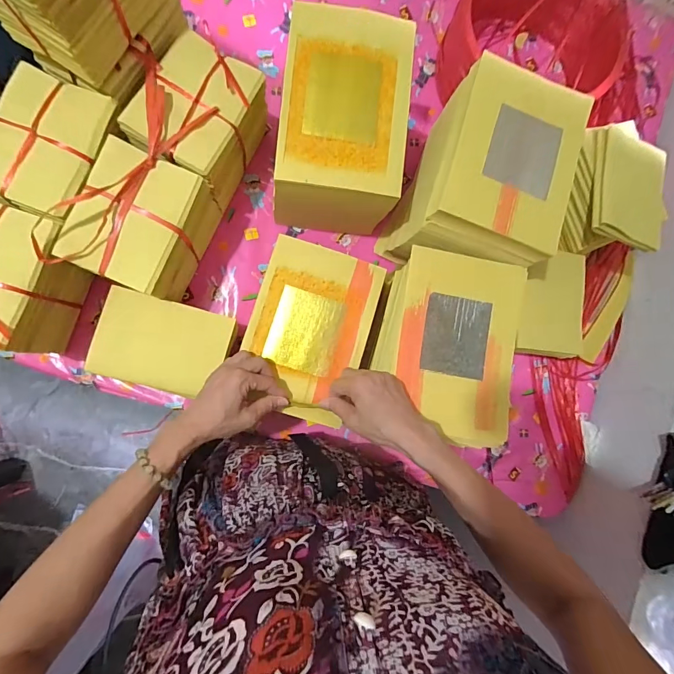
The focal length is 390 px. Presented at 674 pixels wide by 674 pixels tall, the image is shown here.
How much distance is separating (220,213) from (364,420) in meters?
0.389

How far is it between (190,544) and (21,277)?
35.2 cm

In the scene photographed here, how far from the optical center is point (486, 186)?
0.484 meters

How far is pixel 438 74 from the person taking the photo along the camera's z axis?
68.0 cm

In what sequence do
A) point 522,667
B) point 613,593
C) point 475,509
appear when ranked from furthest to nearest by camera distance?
point 613,593 → point 475,509 → point 522,667

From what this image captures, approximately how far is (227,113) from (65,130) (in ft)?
0.659

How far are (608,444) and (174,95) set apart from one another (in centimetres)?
82.7

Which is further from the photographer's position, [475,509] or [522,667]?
[475,509]

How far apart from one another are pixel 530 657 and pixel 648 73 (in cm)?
100.6

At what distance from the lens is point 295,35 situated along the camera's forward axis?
1.573 ft

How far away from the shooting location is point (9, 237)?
435 mm

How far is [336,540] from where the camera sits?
295mm

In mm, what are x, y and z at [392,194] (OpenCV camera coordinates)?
(71, -181, 493)

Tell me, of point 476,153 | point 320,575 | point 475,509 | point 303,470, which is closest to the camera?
point 320,575

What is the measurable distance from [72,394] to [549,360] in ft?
4.375

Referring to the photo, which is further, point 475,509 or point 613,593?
point 613,593

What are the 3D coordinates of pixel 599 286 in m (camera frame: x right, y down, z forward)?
(0.471, -0.091, 0.695)

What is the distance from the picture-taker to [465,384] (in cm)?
51.4

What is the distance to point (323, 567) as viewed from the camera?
263 mm

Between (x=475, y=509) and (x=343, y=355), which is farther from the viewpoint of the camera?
(x=343, y=355)

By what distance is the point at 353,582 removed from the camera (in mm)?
254

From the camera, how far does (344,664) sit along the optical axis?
19.5 cm

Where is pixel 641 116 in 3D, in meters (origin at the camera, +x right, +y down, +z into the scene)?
(0.580, -0.419, 0.735)
